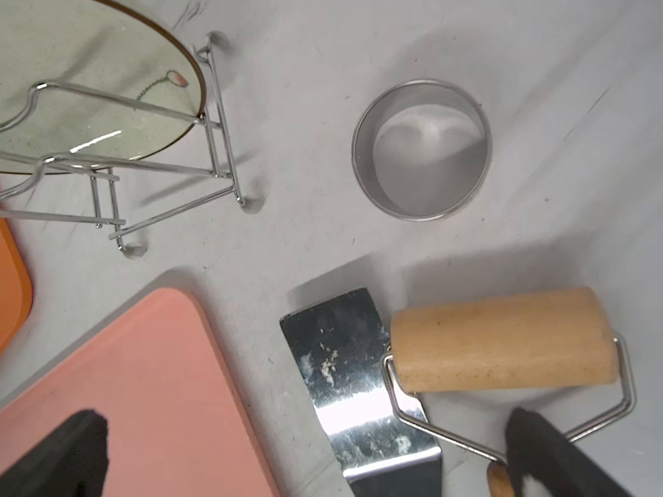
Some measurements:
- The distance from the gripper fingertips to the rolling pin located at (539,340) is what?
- 5.0 in.
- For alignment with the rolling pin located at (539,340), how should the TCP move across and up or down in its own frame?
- Right 3.8 in, then down 1.6 in.
